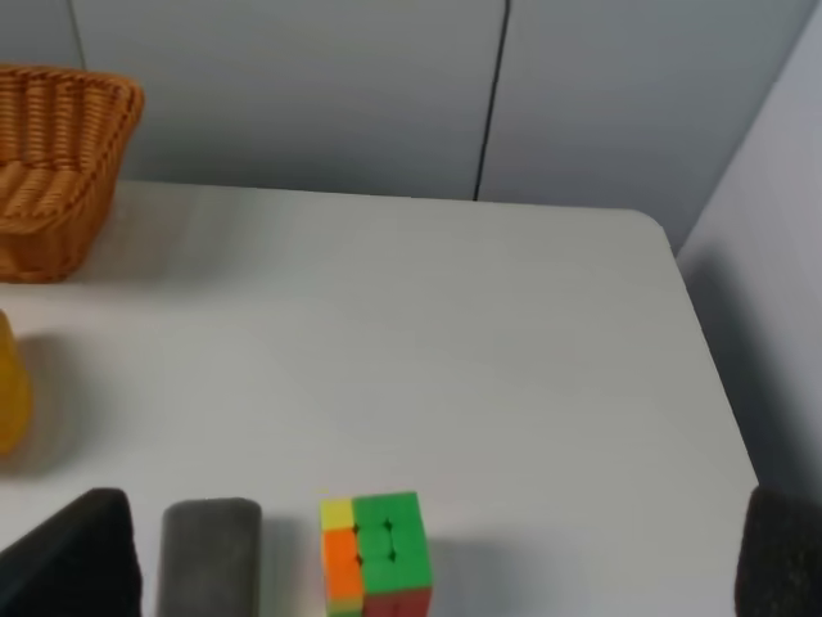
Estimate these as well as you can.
**can u tell if the cube is left or right of gripper**
left

**Along the gripper's pointing direction, how far is the fingertip plane from the cube, in meters?**
0.200 meters

**Does pointing the jaws straight at the block require an upward or a downward shift in the gripper camera image?**
down

